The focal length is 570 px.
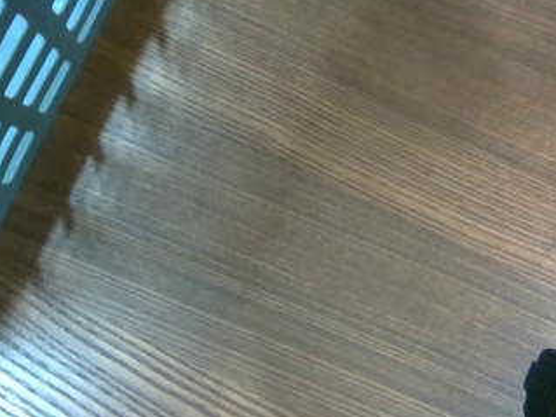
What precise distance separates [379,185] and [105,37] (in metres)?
0.168

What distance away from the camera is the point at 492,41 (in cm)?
30.8

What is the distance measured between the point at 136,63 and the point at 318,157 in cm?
11.1

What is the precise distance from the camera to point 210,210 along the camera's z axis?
0.985ft

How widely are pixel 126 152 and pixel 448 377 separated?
0.677 feet

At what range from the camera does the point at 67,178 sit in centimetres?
29.8

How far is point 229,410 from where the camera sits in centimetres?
29.9

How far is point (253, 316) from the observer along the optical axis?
30.0cm

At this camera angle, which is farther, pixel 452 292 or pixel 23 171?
pixel 452 292

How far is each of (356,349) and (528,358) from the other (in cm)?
8.9

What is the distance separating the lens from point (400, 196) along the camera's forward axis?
11.97 inches

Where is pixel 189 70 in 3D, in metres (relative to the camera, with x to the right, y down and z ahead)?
(-0.048, -0.075, 0.301)

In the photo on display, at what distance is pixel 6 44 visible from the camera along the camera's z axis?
181 millimetres

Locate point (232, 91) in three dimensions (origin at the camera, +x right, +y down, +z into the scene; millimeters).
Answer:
(-25, -63, 302)

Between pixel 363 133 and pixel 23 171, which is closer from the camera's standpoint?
pixel 23 171

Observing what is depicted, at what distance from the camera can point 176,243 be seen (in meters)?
0.299

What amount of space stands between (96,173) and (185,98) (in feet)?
0.205

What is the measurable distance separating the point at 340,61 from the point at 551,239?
0.475 ft

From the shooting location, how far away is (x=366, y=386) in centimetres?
30.2

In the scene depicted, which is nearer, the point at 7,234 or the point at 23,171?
the point at 23,171

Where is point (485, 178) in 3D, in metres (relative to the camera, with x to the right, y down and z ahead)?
(0.109, -0.016, 0.306)
